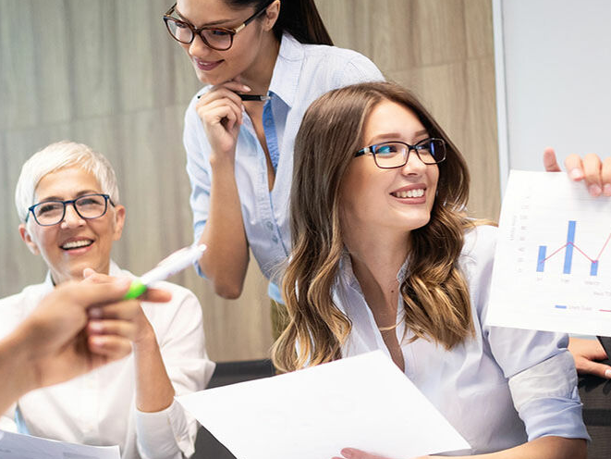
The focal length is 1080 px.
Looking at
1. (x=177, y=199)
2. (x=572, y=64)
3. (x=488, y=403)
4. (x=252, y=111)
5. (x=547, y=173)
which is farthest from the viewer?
(x=177, y=199)

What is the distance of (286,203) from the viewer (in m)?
2.56

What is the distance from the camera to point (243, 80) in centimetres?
259

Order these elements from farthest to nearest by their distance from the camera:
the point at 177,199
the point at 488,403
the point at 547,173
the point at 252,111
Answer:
1. the point at 177,199
2. the point at 252,111
3. the point at 488,403
4. the point at 547,173

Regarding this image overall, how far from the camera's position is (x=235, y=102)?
2503 millimetres

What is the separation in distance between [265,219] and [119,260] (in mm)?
2374

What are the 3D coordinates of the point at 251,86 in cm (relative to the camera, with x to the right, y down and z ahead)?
(-13, -34, 260)

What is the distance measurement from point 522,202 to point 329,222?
2.00 ft

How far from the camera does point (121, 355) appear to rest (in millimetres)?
1229

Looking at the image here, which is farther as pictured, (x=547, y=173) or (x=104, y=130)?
(x=104, y=130)

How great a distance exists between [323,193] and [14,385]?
44.9 inches

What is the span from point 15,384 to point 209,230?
1.47m

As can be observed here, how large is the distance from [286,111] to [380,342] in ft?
2.19

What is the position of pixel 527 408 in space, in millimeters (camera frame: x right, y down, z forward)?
(391, 316, 1906)

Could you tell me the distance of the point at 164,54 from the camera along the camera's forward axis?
462 centimetres

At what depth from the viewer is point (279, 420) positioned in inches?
62.0

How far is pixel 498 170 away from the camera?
3.67m

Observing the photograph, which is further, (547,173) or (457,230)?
(457,230)

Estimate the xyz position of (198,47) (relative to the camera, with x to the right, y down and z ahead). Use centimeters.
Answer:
(-24, -40, 239)

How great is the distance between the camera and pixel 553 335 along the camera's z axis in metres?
1.96

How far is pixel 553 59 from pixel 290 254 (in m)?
1.58

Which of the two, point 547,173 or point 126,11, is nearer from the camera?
point 547,173

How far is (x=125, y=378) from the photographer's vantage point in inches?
108
